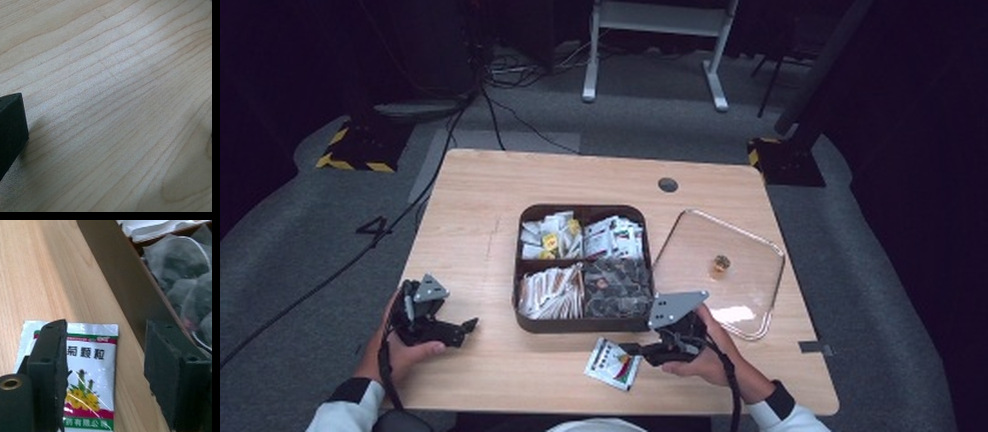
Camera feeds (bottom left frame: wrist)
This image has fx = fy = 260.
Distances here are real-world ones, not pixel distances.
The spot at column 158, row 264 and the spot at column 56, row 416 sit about 105 mm from each other.
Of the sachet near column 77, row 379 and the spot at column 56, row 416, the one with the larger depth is the sachet near column 77, row 379.
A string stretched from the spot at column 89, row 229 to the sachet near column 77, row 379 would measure 120 mm.
